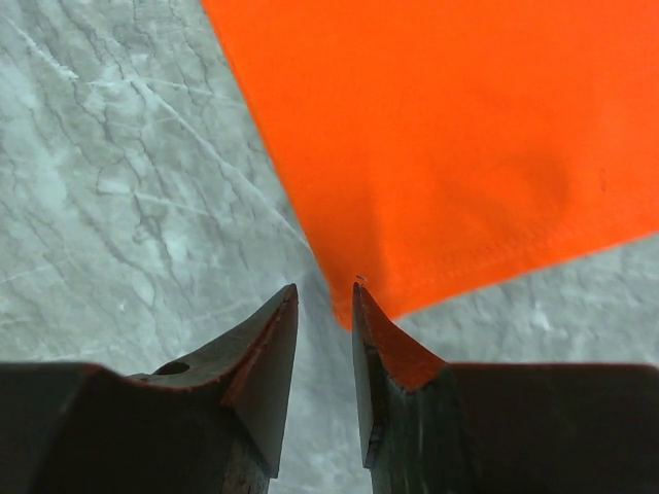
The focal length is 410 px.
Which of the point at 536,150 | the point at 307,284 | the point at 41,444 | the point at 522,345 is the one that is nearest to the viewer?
the point at 41,444

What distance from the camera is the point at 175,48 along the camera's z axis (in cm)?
12.4

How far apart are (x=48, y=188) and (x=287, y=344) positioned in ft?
0.33

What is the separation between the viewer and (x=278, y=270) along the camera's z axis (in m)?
0.16

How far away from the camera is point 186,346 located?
0.578ft

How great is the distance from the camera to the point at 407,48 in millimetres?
125

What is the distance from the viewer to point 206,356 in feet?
0.28

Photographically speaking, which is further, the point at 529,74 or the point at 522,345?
the point at 522,345

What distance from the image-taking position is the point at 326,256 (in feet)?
0.52

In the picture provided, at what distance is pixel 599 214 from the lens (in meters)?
0.15

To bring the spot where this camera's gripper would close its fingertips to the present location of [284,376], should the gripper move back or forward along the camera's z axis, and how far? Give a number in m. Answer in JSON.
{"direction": "back", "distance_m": 0.030}

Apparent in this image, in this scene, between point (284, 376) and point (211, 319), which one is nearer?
point (284, 376)

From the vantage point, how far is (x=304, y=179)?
14.3cm

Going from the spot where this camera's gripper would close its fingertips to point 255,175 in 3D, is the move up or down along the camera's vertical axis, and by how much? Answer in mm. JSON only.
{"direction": "up", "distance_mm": 43}

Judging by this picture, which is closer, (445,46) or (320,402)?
(445,46)

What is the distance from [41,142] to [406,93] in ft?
0.40

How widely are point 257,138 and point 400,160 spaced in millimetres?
49

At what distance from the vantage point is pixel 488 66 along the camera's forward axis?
129 millimetres

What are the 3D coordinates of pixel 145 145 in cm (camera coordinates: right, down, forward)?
(-6.5, -3.4, 13.7)

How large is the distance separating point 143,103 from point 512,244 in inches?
5.56

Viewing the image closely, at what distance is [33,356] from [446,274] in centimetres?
18.0

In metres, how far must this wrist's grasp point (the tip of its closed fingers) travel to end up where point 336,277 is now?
0.01

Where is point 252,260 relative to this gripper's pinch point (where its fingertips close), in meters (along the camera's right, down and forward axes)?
(-0.028, -0.012, 0.010)

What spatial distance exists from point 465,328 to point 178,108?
0.14 metres

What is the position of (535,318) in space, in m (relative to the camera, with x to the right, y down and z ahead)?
(0.089, 0.033, 0.180)

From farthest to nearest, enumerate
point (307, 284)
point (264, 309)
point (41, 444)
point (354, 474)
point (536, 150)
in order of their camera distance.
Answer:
point (354, 474) > point (307, 284) > point (536, 150) > point (264, 309) > point (41, 444)

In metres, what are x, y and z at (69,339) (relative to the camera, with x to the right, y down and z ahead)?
(-0.115, 0.040, 0.171)
